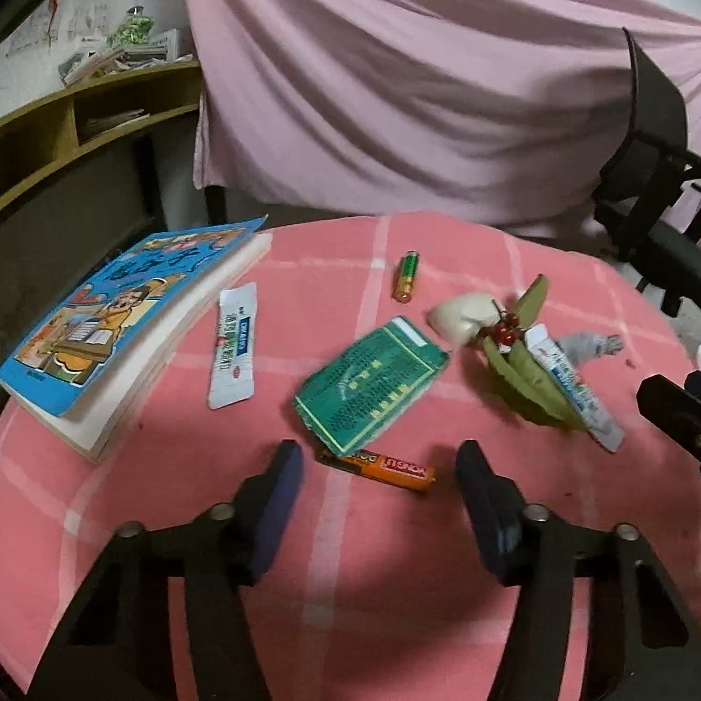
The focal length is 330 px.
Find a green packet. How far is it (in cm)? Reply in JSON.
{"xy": [349, 403], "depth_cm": 11.4}
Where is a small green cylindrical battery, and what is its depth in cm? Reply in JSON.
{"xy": [409, 263], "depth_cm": 20.3}
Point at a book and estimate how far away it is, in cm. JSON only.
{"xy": [145, 268], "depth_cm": 18.2}
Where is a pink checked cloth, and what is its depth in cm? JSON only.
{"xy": [379, 599], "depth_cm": 8.6}
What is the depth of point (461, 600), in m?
0.086
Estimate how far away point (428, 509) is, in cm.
10.9
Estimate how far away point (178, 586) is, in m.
0.078
